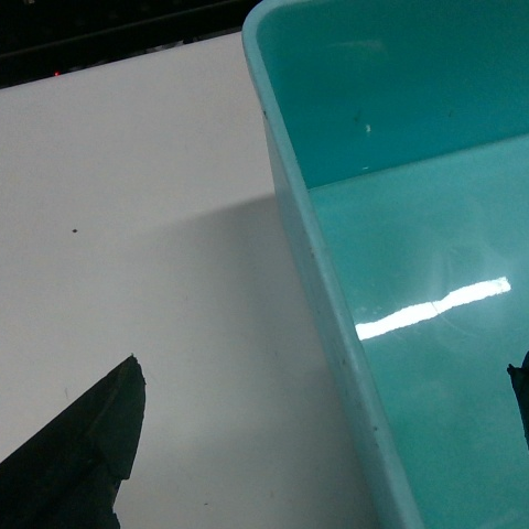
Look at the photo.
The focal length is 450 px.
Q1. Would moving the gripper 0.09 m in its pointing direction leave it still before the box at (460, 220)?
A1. yes

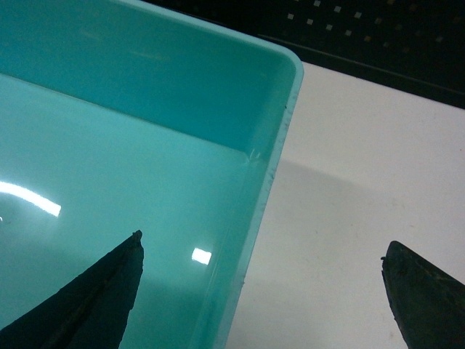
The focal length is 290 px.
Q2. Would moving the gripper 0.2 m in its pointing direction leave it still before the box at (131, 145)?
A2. no

